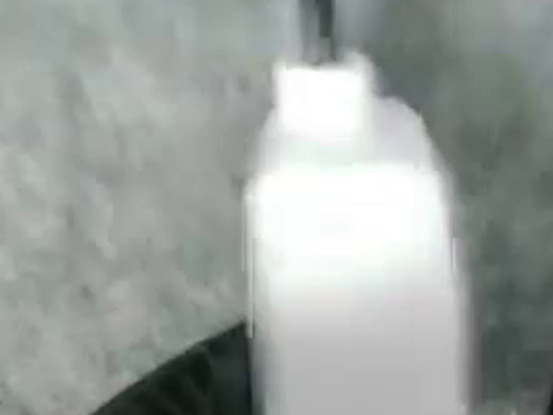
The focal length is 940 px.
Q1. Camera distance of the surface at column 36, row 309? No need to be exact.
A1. approx. 5 inches

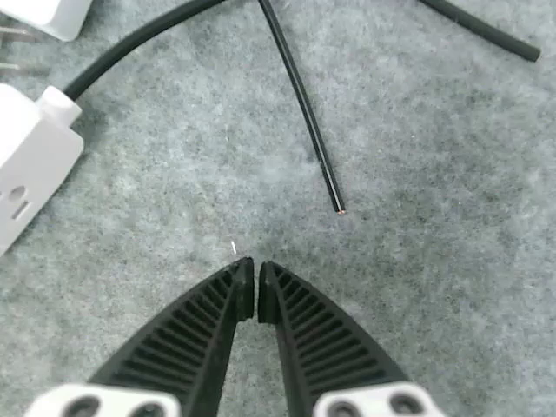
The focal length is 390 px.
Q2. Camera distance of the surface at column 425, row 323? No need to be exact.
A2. approx. 6 inches

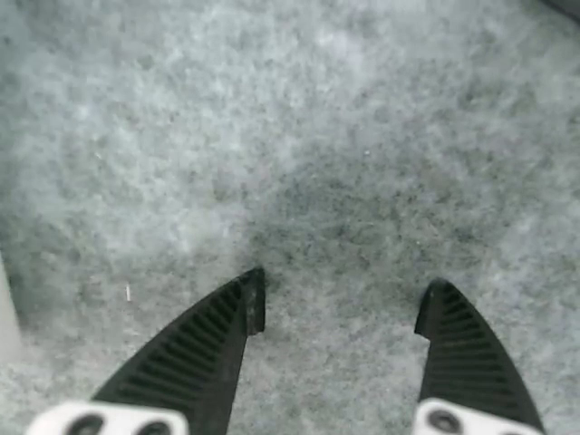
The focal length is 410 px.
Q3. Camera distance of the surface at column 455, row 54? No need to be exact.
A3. approx. 4 inches

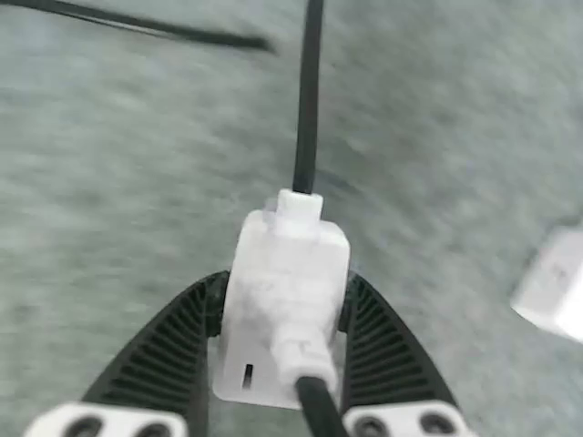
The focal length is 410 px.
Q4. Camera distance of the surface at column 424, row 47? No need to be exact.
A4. approx. 8 inches

